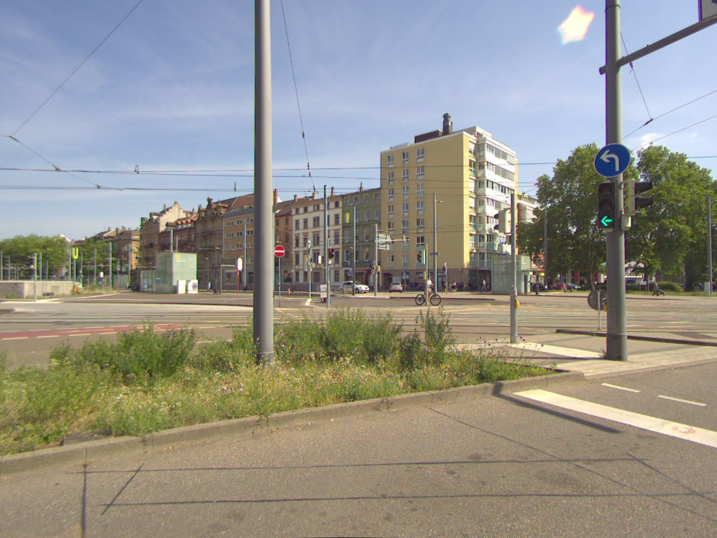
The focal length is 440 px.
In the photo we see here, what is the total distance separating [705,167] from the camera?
70.2 metres

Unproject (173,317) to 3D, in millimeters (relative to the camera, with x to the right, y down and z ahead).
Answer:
(-6883, 1719, 16245)

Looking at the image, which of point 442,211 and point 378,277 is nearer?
point 442,211

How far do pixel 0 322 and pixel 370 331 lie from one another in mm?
13344

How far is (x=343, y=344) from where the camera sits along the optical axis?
24.1 feet

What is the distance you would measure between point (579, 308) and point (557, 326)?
380 inches

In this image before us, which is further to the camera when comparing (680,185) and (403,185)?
(403,185)

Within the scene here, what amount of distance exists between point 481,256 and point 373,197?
69.0 feet

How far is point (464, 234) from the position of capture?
66.5 meters

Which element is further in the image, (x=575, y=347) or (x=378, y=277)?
(x=378, y=277)

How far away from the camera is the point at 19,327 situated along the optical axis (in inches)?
483

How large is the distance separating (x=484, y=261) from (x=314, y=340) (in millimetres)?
64559

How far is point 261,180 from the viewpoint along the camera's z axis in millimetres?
6190

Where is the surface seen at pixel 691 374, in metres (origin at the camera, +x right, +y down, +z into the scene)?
(5.06, 1.54, 6.82)

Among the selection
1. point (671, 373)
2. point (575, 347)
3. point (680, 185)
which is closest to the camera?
point (671, 373)

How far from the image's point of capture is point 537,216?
65.4 m

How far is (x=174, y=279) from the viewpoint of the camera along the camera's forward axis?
45751mm

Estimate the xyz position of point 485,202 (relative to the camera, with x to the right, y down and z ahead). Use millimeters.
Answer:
(19813, -9891, 69208)

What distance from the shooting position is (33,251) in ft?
106

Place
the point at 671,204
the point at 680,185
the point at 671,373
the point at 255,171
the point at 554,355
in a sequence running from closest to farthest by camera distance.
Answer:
the point at 255,171, the point at 671,373, the point at 554,355, the point at 680,185, the point at 671,204

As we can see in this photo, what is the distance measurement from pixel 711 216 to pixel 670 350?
2499 inches

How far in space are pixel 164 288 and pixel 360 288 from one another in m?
22.0

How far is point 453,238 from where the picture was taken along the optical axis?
218 feet
